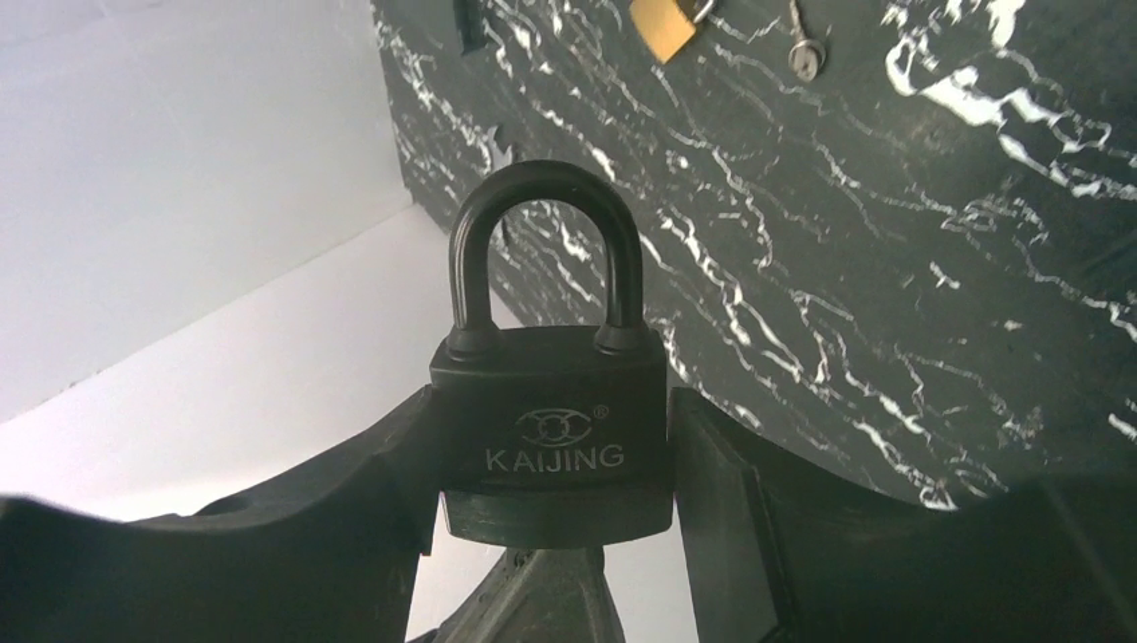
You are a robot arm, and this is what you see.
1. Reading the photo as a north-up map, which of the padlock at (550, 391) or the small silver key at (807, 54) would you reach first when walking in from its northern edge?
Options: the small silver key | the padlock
the small silver key
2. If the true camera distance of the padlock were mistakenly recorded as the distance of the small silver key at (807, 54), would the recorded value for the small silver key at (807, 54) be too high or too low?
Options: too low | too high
too low
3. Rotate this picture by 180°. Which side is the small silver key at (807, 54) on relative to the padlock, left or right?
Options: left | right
left
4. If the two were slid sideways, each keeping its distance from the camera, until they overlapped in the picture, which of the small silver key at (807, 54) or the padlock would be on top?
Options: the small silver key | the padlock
the padlock
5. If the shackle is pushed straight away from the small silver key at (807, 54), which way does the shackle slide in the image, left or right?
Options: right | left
left
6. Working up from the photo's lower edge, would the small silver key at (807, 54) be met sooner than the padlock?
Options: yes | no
no
